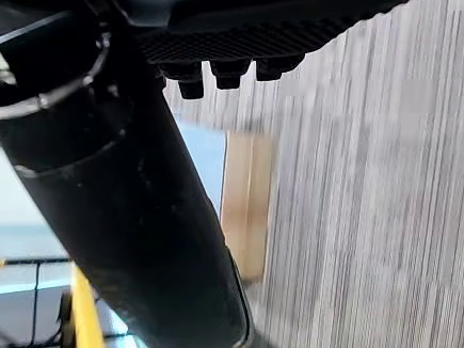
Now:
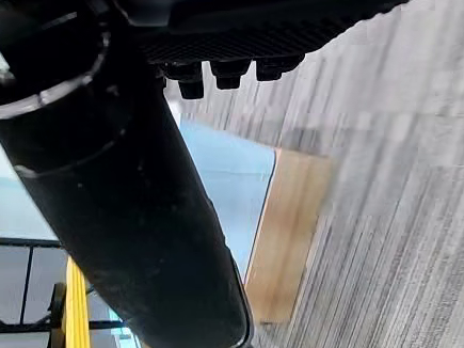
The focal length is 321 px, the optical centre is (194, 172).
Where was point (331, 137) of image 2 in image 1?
[268, 118]
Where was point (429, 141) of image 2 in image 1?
[325, 100]
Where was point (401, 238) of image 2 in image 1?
[321, 176]
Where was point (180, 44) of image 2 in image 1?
on the gripper
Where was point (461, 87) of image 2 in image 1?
[336, 56]
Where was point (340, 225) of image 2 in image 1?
[284, 183]
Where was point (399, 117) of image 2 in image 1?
[306, 89]
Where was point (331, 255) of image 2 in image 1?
[281, 209]
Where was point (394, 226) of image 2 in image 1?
[316, 169]
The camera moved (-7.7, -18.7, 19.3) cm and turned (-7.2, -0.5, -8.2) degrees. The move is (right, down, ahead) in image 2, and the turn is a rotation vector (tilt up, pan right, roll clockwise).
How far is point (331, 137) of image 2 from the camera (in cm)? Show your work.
In image 1: (268, 118)
Lens distortion: small
Corrected for the turn = (268, 118) rotated by (7.2, 0.5, 8.2) degrees = (283, 87)
Shift in y = 87 - 137 = -50 px
Pixels from centre = 87 - 172 = -85 px
Depth = (focal length · move down - pixels from centre · move ahead) / shift = (321 · (-18.7) - (-85) · 19.3) / (-50) = (-6002.7 - (-1640.5)) / (-50) = -4362.2 / (-50) = 87.2 cm
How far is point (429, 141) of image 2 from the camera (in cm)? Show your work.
In image 1: (325, 100)
Lens distortion: small
Corrected for the turn = (325, 100) rotated by (7.2, 0.5, 8.2) degrees = (345, 77)
Shift in x = 345 - 429 = -84 px
Pixels from centre = 345 - 194 = 151 px
Depth = (focal length · move right - pixels from centre · move ahead) / shift = (321 · (-7.7) - 151 · 19.3) / (-84) = (-2471.7 - 2914.3) / (-84) = -5386 / (-84) = 64.1 cm
